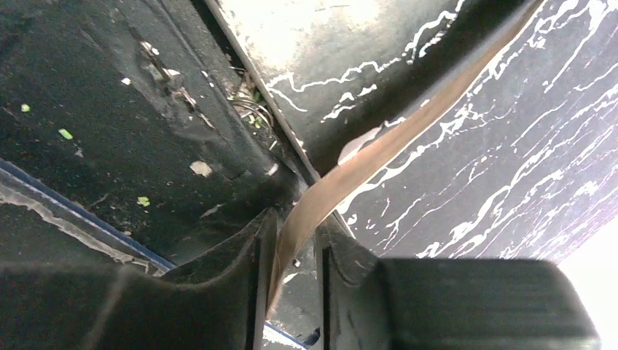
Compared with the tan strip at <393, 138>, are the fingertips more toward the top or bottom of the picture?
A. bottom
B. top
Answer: A.
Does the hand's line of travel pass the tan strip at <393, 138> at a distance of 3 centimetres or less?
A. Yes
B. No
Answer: B.
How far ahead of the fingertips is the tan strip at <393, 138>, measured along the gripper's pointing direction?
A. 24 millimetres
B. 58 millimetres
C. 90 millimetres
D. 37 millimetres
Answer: A.
